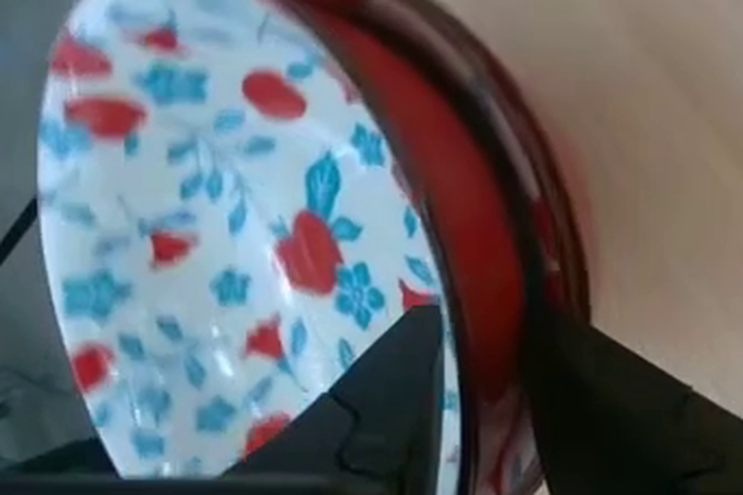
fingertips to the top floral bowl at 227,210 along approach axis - 0.054 m
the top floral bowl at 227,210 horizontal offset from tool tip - 0.055 m to the left
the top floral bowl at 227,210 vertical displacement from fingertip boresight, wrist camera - 0.002 m up
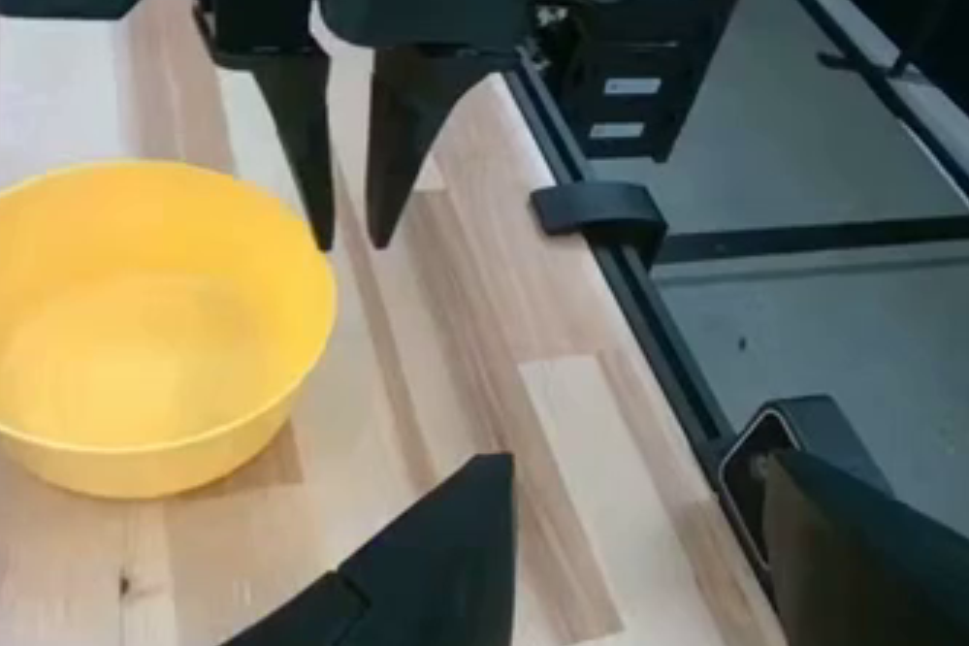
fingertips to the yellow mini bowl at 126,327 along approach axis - 0.213 m
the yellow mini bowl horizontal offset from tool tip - 0.165 m to the left
